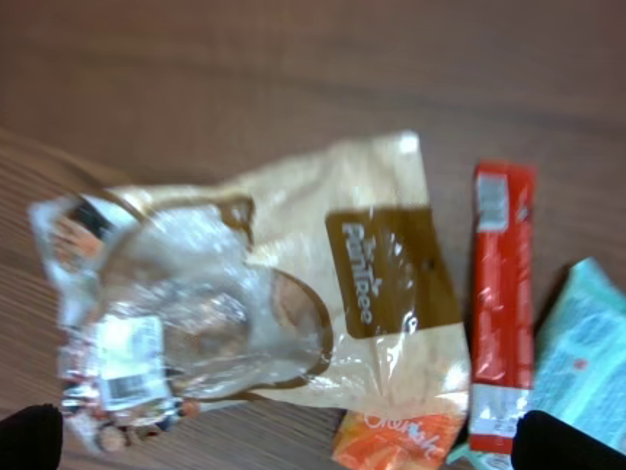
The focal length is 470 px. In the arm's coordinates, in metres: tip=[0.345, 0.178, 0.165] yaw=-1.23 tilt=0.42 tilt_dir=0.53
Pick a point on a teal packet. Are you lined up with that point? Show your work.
Teal packet: pixel (625, 365)
Going straight down, the gripper lands at: (316, 322)
Offset right in the picture ~ 0.153 m
Offset up in the picture ~ -0.019 m
Picture right, in the arm's axes = (cos(yaw), sin(yaw)) = (cos(-1.23), sin(-1.23)) = (0.334, -0.942)
Picture up, in the arm's axes = (-sin(yaw), cos(yaw)) = (0.942, 0.334)
Move = offset right * picture right + offset up * picture up = 0.153 * (0.334, -0.942) + (-0.019) * (0.942, 0.334) = (0.033, -0.150) m
Goal = tip + move = (0.345, 0.178) + (0.033, -0.150) = (0.378, 0.028) m
Length of the move = sqrt(0.033**2 + (-0.150)**2) = 0.154 m
Lined up (within 0.02 m)? 0.154 >= 0.02, so no
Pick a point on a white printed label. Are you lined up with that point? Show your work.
White printed label: pixel (134, 384)
Going straight down, the gripper lands at: (316, 322)
Offset right in the picture ~ -0.098 m
Offset up in the picture ~ -0.035 m
Picture right, in the arm's axes = (cos(yaw), sin(yaw)) = (cos(-1.23), sin(-1.23)) = (0.334, -0.942)
Picture up, in the arm's axes = (-sin(yaw), cos(yaw)) = (0.942, 0.334)
Move = offset right * picture right + offset up * picture up = -0.098 * (0.334, -0.942) + (-0.035) * (0.942, 0.334) = (-0.066, 0.081) m
Goal = tip + move = (0.345, 0.178) + (-0.066, 0.081) = (0.279, 0.259) m
Length of the move = sqrt((-0.066)**2 + 0.081**2) = 0.104 m
Lined up (within 0.02 m)? 0.104 >= 0.02, so no
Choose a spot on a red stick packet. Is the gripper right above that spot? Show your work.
Red stick packet: pixel (502, 315)
Going straight down, the gripper lands at: (316, 322)
Offset right in the picture ~ 0.097 m
Offset up in the picture ~ 0.005 m
Picture right, in the arm's axes = (cos(yaw), sin(yaw)) = (cos(-1.23), sin(-1.23)) = (0.334, -0.942)
Picture up, in the arm's axes = (-sin(yaw), cos(yaw)) = (0.942, 0.334)
Move = offset right * picture right + offset up * picture up = 0.097 * (0.334, -0.942) + 0.005 * (0.942, 0.334) = (0.037, -0.090) m
Goal = tip + move = (0.345, 0.178) + (0.037, -0.090) = (0.382, 0.088) m
Length of the move = sqrt(0.037**2 + (-0.090)**2) = 0.097 m
Lined up (within 0.02 m)? 0.097 >= 0.02, so no
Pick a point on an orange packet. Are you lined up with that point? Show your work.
Orange packet: pixel (392, 450)
Going straight down, the gripper lands at: (316, 322)
Offset right in the picture ~ 0.040 m
Offset up in the picture ~ -0.067 m
Picture right, in the arm's axes = (cos(yaw), sin(yaw)) = (cos(-1.23), sin(-1.23)) = (0.334, -0.942)
Picture up, in the arm's axes = (-sin(yaw), cos(yaw)) = (0.942, 0.334)
Move = offset right * picture right + offset up * picture up = 0.040 * (0.334, -0.942) + (-0.067) * (0.942, 0.334) = (-0.050, -0.060) m
Goal = tip + move = (0.345, 0.178) + (-0.050, -0.060) = (0.295, 0.118) m
Length of the move = sqrt((-0.050)**2 + (-0.060)**2) = 0.078 m
Lined up (within 0.02 m)? 0.078 >= 0.02, so no
